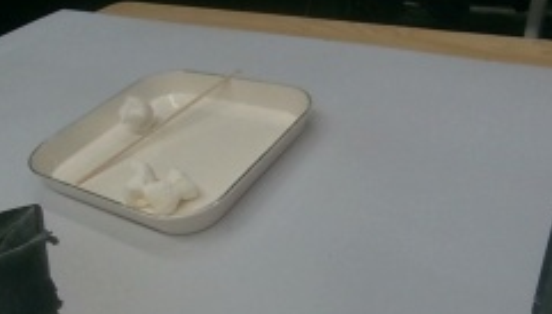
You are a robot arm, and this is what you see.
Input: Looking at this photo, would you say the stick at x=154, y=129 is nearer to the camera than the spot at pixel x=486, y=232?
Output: No.
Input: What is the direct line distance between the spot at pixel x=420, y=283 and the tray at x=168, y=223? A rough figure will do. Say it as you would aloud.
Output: One hundred twenty-five millimetres.
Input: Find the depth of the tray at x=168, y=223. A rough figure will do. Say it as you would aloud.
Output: Two hundred fifty-two millimetres.
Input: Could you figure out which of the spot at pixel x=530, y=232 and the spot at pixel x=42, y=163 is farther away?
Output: The spot at pixel x=42, y=163.
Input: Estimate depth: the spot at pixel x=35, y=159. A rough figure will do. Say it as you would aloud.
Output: Three hundred fifteen millimetres.
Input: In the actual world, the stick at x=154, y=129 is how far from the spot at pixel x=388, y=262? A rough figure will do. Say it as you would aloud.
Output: Two hundred one millimetres.
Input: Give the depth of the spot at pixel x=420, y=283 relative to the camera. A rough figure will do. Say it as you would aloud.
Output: Two hundred twenty millimetres.
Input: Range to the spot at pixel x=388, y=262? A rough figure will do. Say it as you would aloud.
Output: Two hundred thirty-three millimetres.
